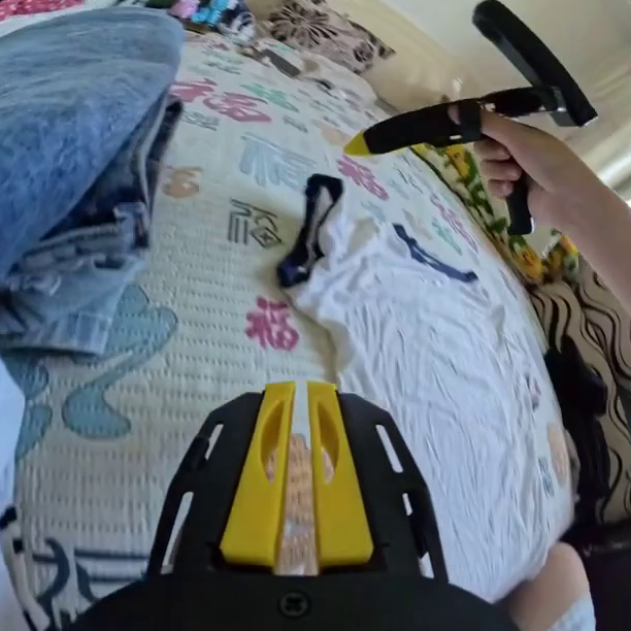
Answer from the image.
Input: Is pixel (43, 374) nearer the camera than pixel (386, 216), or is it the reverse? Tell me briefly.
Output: Pixel (43, 374) is in front.
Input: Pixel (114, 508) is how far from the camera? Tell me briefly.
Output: Estimated at 101 millimeters.
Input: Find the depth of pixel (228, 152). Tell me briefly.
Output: 325 millimeters.
